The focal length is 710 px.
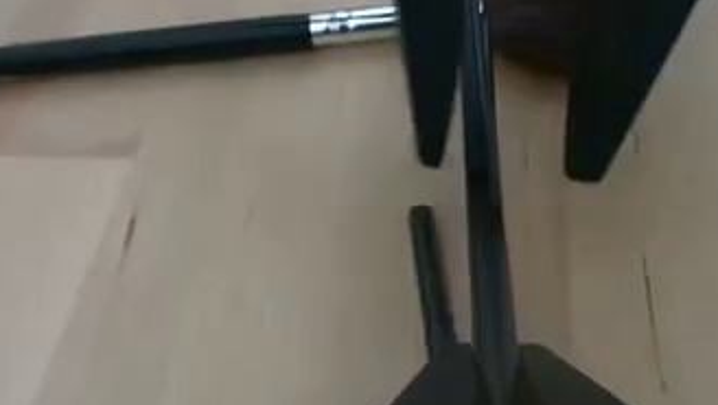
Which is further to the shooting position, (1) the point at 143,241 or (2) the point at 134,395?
(1) the point at 143,241

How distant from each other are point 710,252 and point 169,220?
10.5 cm

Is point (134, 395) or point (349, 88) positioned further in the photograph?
point (349, 88)

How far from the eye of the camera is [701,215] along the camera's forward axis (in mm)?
130

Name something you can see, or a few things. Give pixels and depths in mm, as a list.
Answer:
- thin dark brush (487, 250): 127 mm

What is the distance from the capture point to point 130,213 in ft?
0.49

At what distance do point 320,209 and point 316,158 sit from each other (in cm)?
1.3

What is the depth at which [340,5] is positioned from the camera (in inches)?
7.15

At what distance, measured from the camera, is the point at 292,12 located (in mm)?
182

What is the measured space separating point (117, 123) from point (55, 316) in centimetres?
4.9

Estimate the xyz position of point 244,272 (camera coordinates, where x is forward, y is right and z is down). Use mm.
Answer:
(137, -21, 13)

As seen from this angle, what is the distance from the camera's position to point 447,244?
0.13 meters

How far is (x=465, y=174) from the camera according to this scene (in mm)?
141

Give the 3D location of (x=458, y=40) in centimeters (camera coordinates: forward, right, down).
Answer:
(11.3, 1.6, -2.5)

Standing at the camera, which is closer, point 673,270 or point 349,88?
point 673,270

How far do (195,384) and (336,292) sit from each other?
2.9 cm

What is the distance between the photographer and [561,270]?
0.13m

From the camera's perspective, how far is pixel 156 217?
14.8cm
